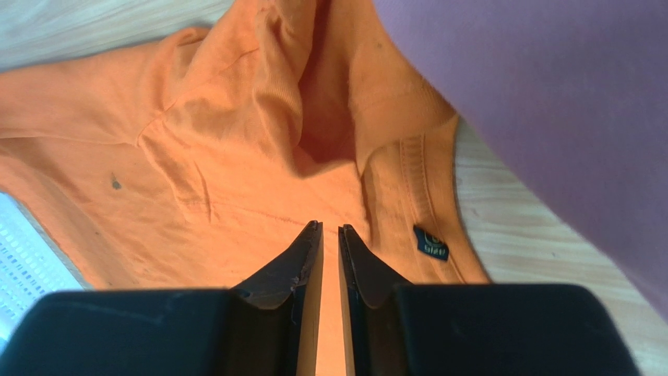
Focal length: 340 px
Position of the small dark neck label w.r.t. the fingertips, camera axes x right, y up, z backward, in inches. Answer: (2.1, -0.5, -0.9)
